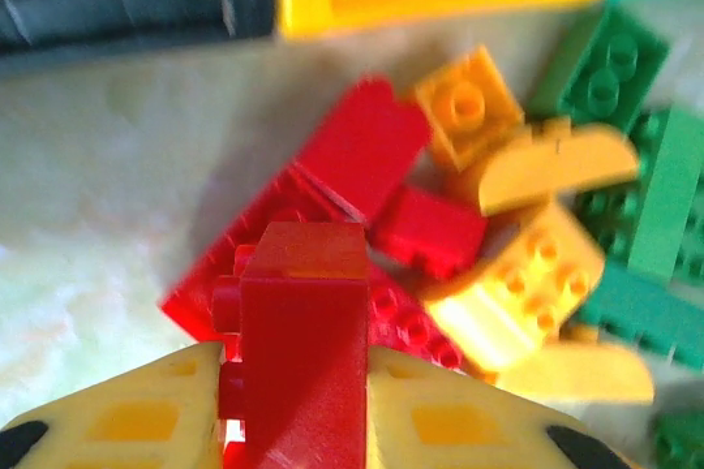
[request] How wide is the red lego @ (433, 233) from the gripper's point of view (centimetres)? A rough figure will do. Number only.
[reply] 4
[request] Can you tell how far the red lego @ (433, 233) is from the camera (centimetres)? A rough figure will do. Number only.
[reply] 17
